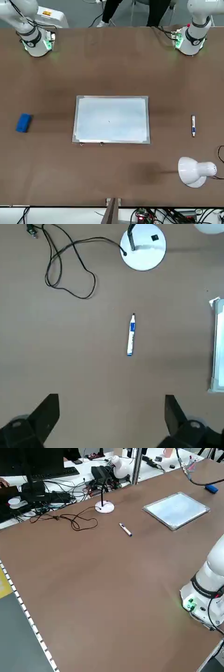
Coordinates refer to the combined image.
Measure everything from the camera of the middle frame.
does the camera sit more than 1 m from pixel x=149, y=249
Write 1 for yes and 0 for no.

0

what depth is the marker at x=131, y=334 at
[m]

It's roughly 0.574 m from the lens.

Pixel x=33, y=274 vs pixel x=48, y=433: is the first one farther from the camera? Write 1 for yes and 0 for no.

1

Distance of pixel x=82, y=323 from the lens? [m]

It's 0.600 m away.

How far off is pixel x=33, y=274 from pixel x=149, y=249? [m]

They're about 0.380 m apart.

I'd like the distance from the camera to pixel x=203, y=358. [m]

Close to 0.567 m.

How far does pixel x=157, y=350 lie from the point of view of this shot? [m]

Roughly 0.581 m.

